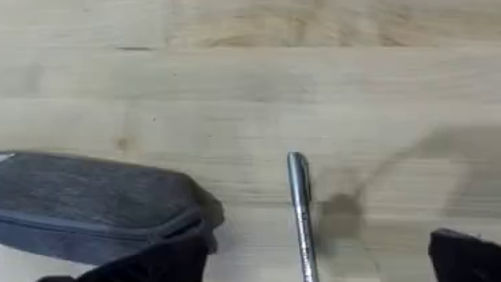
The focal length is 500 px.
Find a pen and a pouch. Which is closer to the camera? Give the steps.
Pen: pixel (298, 164), depth ≈ 41.1 cm
Pouch: pixel (69, 208), depth ≈ 36.6 cm
Comparison: 36.6 < 41.1
Answer: pouch
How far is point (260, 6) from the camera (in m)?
0.417
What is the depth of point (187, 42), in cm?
43.0
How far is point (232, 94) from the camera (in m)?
0.426
